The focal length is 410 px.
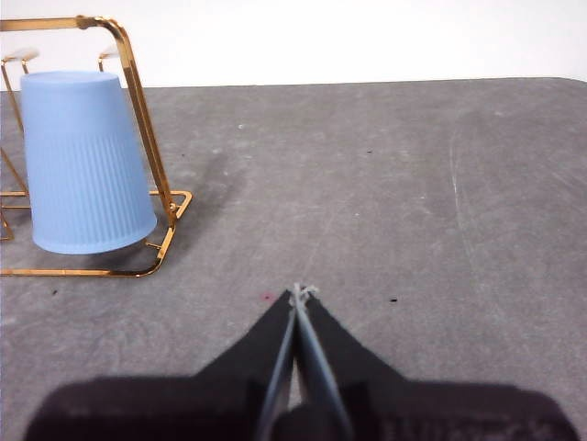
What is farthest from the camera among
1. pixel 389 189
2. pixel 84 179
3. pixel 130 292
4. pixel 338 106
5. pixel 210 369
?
pixel 338 106

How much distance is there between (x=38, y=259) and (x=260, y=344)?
0.319 meters

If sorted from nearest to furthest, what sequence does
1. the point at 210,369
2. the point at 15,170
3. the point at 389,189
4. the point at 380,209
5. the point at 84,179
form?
the point at 210,369 < the point at 84,179 < the point at 380,209 < the point at 389,189 < the point at 15,170

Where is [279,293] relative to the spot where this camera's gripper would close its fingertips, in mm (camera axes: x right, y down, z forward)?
(-15, 28, 163)

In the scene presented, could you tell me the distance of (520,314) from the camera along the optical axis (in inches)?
10.78

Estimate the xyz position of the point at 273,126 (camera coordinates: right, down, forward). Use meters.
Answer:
(-0.037, -0.126, 0.563)

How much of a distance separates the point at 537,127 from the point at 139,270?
1.634ft

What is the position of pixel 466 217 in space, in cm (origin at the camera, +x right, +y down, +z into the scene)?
(14.7, -0.2, 36.8)

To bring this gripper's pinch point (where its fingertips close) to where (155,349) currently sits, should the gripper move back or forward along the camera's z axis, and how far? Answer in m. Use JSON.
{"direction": "forward", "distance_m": 0.125}

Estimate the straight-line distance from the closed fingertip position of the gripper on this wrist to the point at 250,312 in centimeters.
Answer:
15.7

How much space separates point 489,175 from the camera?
0.429 meters

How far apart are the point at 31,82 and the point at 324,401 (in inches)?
9.90

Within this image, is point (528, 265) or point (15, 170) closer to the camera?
point (528, 265)

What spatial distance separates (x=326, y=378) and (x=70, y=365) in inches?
9.08

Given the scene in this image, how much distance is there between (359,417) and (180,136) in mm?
531

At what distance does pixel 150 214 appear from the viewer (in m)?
0.304

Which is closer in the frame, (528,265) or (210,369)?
(210,369)

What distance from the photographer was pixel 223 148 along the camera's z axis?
0.510m

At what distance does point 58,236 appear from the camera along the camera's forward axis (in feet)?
0.880

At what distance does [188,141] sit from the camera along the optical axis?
1.740 feet

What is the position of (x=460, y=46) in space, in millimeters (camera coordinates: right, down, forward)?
(265, -286, 688)

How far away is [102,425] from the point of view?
2.06 inches

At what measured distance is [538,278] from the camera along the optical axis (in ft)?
0.987

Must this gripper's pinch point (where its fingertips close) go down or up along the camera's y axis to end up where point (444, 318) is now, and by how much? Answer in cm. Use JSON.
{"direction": "down", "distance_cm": 3.9}

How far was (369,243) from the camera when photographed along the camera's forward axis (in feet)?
1.121

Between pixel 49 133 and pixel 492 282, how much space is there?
0.308 m

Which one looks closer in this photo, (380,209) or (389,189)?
(380,209)
